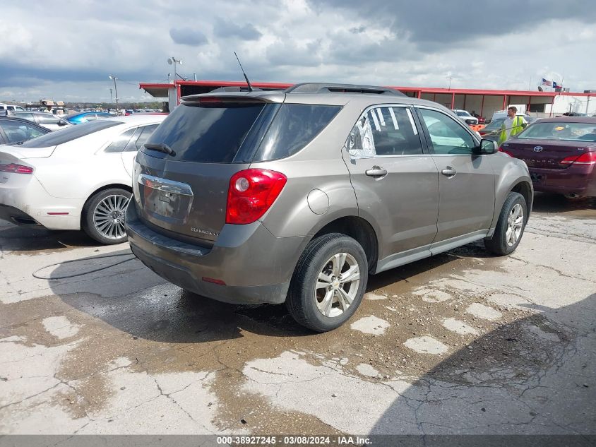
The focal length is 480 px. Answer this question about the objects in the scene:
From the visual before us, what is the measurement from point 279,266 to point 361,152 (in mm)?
1208

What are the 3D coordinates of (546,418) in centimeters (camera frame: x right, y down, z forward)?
(144, 112, 278)

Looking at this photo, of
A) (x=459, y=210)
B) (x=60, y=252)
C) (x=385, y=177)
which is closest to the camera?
(x=385, y=177)

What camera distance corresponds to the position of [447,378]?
3.21 metres

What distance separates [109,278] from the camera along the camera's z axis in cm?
500

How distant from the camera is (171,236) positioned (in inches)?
143

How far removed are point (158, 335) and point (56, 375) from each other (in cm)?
77

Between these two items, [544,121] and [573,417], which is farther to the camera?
[544,121]

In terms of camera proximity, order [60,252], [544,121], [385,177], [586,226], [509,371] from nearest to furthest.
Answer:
[509,371]
[385,177]
[60,252]
[586,226]
[544,121]

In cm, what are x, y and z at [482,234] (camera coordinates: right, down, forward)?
(203, 12, 530)

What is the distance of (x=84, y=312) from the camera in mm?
4174

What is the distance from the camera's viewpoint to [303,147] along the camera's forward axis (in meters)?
3.49

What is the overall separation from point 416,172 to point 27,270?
13.8 ft

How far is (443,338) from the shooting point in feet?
12.3

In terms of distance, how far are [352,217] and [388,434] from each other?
1671 millimetres

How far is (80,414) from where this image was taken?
2790 millimetres

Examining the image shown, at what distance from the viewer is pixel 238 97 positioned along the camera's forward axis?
3568 mm

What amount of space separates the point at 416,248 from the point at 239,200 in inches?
78.6

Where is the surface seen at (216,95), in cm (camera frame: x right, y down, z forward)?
(-63, -99, 372)

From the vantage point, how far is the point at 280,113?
11.4 feet

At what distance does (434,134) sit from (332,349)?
2315 millimetres

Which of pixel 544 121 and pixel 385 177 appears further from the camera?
pixel 544 121

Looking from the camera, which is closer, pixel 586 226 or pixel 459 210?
pixel 459 210
